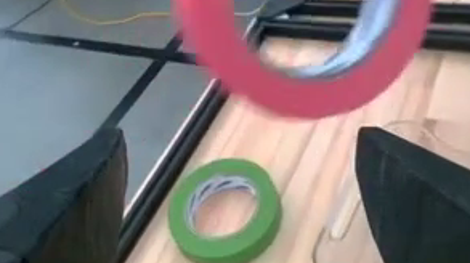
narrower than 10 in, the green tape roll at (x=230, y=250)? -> Yep
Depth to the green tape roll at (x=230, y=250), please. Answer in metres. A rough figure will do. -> 0.50 m
